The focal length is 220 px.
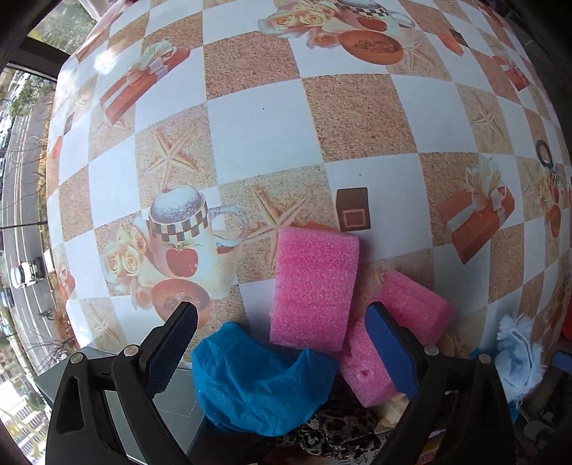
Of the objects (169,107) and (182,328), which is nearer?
(182,328)

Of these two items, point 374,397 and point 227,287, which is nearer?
point 374,397

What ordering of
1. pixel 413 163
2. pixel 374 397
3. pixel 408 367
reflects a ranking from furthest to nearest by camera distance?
pixel 413 163, pixel 374 397, pixel 408 367

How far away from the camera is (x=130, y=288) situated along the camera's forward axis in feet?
0.48

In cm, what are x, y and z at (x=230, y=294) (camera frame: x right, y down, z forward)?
(-3.3, 3.3, 13.7)

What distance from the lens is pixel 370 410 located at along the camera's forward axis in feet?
0.34

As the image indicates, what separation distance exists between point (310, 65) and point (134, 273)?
199 millimetres

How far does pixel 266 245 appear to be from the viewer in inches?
5.12

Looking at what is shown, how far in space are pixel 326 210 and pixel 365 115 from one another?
0.223 feet

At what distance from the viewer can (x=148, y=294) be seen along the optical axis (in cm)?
14.4

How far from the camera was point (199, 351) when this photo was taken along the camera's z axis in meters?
0.11

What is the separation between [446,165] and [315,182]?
0.315 ft

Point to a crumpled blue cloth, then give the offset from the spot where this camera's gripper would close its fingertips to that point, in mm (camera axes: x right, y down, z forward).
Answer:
(261, 383), offset (-9, 35, -37)

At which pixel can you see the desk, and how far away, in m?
(265,132), 0.121 m

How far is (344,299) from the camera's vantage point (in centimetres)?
10.9

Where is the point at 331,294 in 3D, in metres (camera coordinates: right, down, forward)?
(0.026, 0.026, 0.110)

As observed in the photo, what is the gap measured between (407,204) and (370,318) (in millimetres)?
73

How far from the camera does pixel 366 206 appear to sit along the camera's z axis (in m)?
0.12

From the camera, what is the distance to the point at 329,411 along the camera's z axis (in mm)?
99
